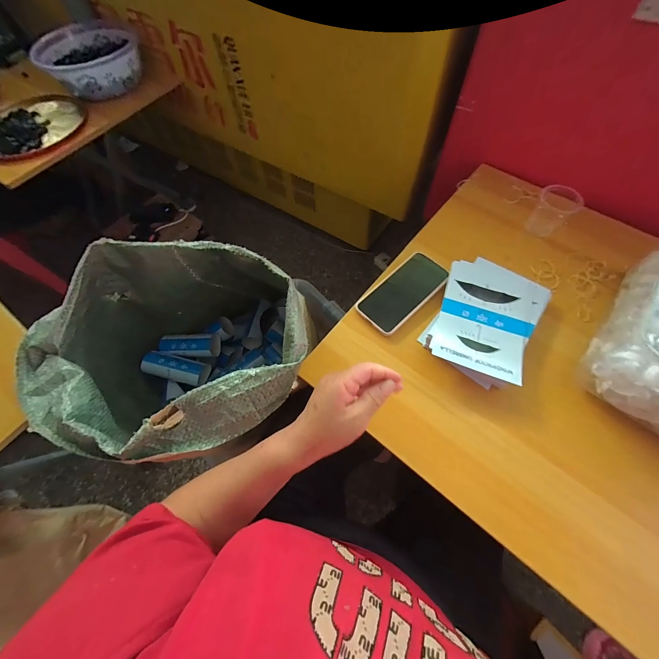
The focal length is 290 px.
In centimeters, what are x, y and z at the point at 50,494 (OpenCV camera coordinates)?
(-87.9, 52.2, 91.0)

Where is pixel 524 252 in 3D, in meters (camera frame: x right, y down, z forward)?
(0.348, -0.139, 0.517)

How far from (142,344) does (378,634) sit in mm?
597

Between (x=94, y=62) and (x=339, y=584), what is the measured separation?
4.648 feet

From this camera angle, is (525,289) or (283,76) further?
(283,76)

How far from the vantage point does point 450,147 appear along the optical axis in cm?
64.5

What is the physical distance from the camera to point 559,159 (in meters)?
0.54

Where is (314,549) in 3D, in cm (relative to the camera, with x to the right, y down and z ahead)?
(-1.2, 17.7, 23.2)

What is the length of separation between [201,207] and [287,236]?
20.76 inches

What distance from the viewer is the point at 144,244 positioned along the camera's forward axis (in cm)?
39.6

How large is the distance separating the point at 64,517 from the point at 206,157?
156.0cm

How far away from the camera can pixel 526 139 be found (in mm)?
558

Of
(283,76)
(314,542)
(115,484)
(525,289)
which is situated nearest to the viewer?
(314,542)

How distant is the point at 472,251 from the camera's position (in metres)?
0.53

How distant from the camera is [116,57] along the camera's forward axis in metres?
0.90

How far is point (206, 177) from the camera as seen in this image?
1.61 m

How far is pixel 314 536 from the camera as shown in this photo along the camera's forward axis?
25.0 centimetres

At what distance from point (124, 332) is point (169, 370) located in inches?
4.21

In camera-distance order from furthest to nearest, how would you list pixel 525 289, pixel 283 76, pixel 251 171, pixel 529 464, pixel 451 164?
pixel 251 171 > pixel 283 76 > pixel 451 164 > pixel 525 289 > pixel 529 464

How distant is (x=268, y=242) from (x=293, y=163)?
436 mm

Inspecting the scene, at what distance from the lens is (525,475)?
0.37 meters

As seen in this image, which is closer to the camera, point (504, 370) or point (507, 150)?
point (504, 370)

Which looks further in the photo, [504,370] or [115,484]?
[115,484]
